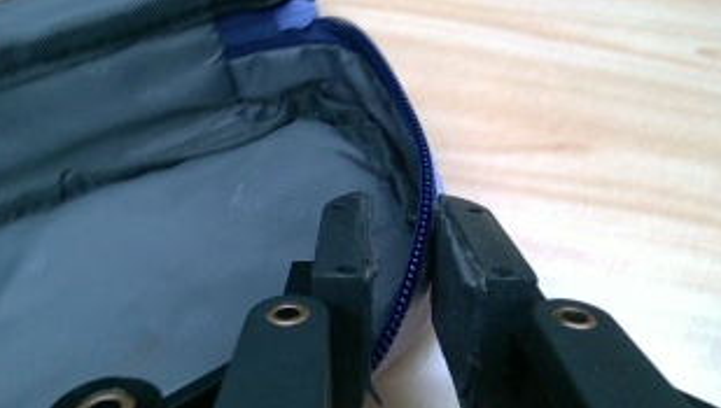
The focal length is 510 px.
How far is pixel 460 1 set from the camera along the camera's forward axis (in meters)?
0.224

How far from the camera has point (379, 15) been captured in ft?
0.719

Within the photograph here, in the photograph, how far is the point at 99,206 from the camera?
16.3cm

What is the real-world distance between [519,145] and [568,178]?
0.065 ft

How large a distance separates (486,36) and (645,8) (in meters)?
0.072

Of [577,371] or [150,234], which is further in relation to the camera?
[150,234]

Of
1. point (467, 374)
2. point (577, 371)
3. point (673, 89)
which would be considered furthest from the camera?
point (673, 89)

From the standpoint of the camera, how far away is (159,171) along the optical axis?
17.1cm

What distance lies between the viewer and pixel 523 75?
0.642ft

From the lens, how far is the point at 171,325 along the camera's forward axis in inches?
5.09

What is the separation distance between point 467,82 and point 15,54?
149 millimetres

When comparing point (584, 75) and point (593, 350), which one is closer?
point (593, 350)

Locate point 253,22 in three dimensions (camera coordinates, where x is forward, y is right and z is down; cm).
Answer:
(18.1, -3.8, -6.4)

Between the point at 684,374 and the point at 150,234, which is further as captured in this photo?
the point at 150,234

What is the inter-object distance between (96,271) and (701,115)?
0.208m

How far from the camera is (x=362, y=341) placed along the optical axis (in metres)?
0.080

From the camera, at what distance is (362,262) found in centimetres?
8.2

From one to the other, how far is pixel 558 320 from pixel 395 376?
0.069 metres

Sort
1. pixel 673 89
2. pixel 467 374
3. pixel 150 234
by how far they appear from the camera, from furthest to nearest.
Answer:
pixel 673 89
pixel 150 234
pixel 467 374

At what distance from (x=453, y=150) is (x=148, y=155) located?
104 mm

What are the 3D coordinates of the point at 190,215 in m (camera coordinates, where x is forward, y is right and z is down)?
(0.160, -0.054, 0.004)

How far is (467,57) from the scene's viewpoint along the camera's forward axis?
20.3 centimetres

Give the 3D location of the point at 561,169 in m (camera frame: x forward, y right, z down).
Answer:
(0.170, 0.067, -0.012)
